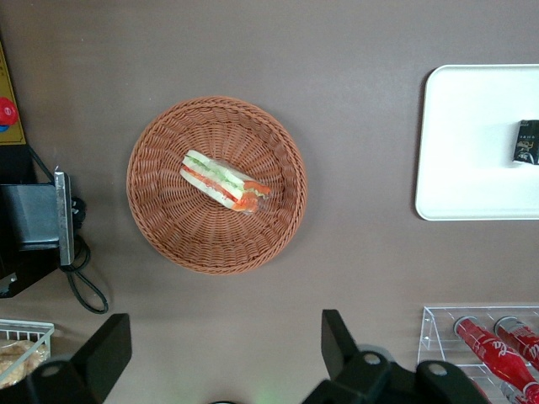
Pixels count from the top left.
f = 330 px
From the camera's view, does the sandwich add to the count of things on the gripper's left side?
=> Yes
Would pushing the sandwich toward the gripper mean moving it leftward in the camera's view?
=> No
